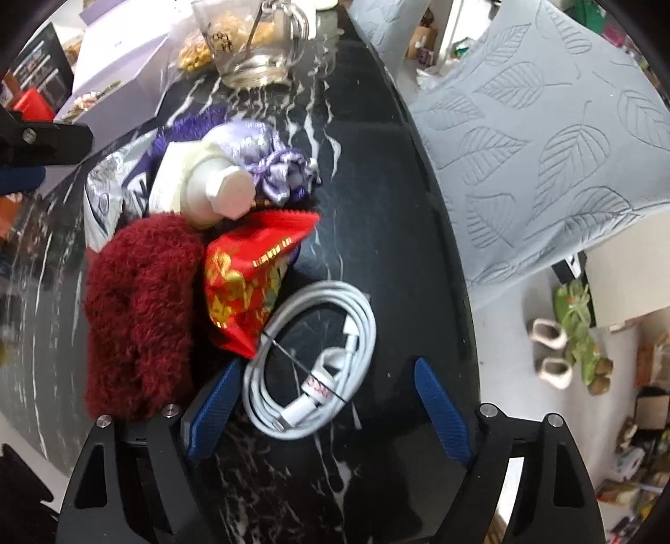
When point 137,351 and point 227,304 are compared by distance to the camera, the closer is point 137,351.
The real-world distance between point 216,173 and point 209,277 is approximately 5 centimeters.
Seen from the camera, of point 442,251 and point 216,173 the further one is point 442,251.
